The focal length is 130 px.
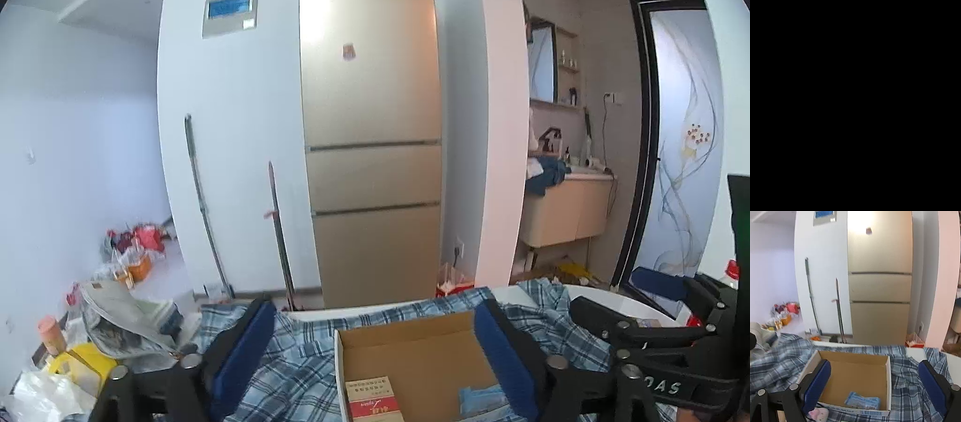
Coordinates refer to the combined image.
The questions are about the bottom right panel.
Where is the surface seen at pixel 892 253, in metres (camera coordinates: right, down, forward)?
(0.270, -0.496, 0.868)

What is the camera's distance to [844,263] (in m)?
1.461

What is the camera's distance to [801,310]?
1.854 m

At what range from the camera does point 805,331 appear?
2008 mm

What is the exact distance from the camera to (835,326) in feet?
6.053

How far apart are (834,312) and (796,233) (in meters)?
1.317

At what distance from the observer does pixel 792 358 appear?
409mm

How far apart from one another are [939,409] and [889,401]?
209 mm

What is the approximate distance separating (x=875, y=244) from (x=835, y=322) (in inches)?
48.29

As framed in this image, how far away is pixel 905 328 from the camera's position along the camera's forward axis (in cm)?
108.7

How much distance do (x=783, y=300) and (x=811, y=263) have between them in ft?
6.205

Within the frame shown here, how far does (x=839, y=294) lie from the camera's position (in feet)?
5.343

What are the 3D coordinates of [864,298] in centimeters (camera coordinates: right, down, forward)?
(7.3, -14.8, 106.4)

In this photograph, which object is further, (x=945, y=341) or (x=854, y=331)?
(x=945, y=341)

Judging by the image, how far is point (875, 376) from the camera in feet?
1.108

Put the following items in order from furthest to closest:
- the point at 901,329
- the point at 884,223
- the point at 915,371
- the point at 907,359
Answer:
the point at 901,329 → the point at 884,223 → the point at 907,359 → the point at 915,371

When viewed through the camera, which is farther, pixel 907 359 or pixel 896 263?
pixel 896 263
